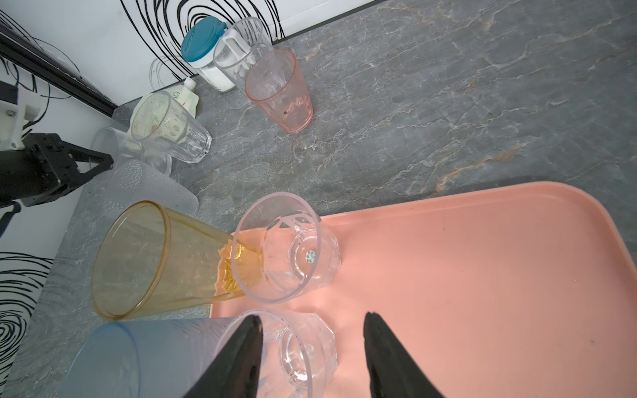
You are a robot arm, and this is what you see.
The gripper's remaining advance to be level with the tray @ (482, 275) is 8 centimetres.
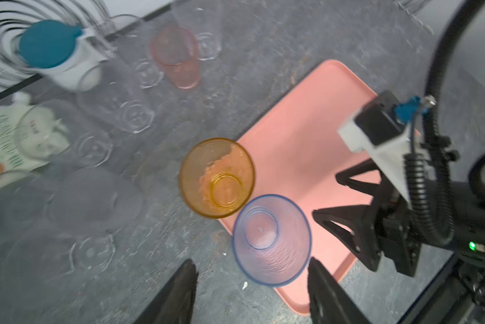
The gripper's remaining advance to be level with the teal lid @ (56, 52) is 30 centimetres.
